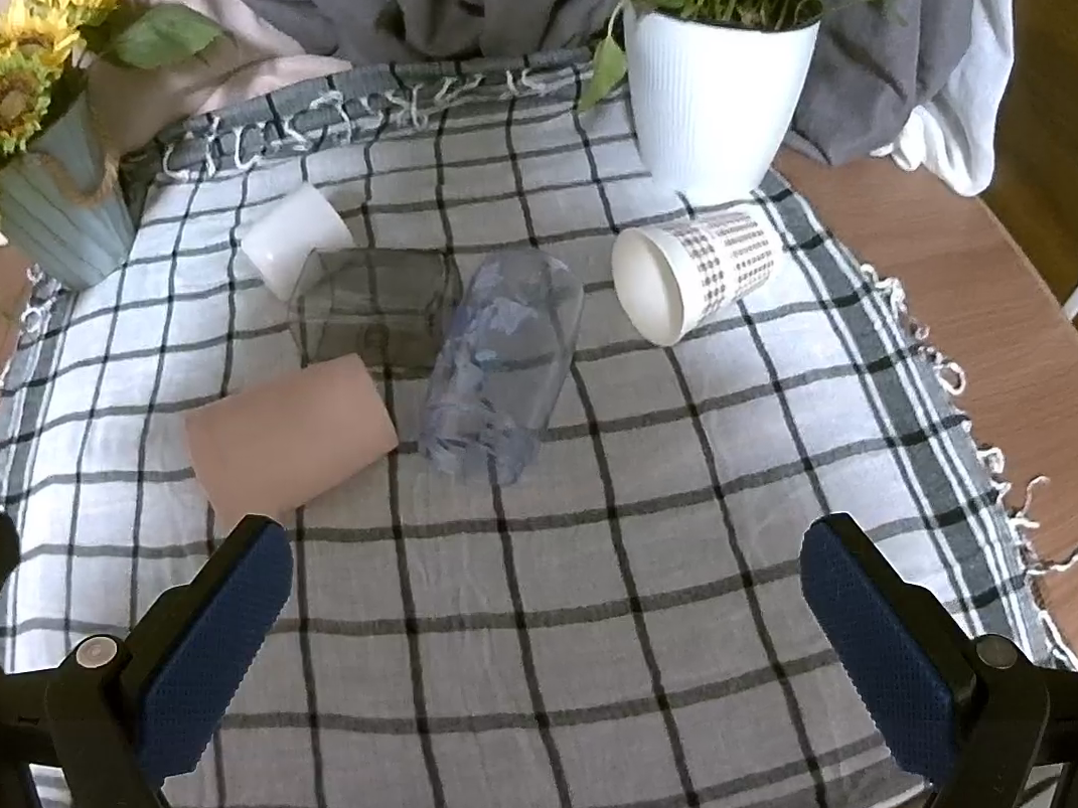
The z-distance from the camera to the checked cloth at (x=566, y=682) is 0.270 metres.
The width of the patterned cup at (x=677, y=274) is 0.058 metres.
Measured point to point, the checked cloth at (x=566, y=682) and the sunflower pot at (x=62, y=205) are 0.503 metres apart.
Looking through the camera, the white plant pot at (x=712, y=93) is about 0.378 metres away.
